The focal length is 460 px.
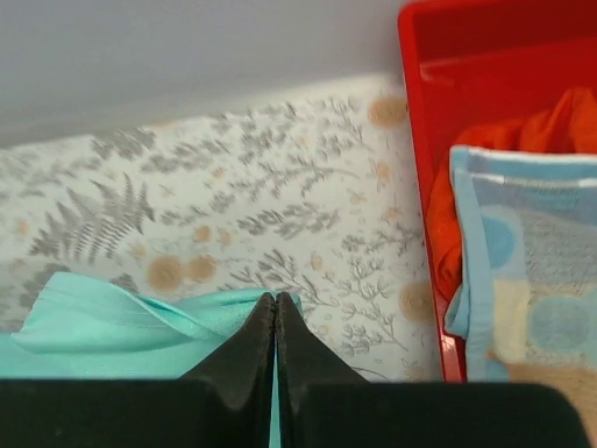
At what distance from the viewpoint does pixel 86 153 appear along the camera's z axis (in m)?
0.537

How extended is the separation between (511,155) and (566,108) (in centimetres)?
7.6

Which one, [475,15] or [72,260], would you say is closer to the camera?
[475,15]

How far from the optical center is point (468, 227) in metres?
0.341

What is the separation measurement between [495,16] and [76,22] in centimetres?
39.3

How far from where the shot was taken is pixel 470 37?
1.530ft

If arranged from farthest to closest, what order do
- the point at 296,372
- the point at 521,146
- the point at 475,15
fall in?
the point at 475,15
the point at 521,146
the point at 296,372

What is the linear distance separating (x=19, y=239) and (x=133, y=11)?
0.961 ft

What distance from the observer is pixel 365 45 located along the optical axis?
19.10 inches

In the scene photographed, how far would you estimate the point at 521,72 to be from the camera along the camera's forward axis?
0.479 metres

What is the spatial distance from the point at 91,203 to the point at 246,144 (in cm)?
19.1

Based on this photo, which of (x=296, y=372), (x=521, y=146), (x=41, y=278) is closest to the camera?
(x=296, y=372)

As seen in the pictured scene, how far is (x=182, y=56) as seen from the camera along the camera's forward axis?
18.79 inches

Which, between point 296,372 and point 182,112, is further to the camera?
point 182,112

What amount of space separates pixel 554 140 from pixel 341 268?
0.717 ft

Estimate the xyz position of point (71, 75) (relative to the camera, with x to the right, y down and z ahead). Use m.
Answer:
(-0.245, -0.161, 0.488)

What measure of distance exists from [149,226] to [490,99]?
381 millimetres

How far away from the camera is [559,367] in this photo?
12.59 inches

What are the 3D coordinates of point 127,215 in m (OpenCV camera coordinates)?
(-0.192, -0.009, 0.505)

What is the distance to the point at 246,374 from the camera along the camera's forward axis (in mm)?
81

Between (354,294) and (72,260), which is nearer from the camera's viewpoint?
(354,294)

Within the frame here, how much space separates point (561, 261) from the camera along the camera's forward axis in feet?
1.096

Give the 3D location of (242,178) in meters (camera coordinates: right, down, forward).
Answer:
(-0.061, -0.049, 0.499)
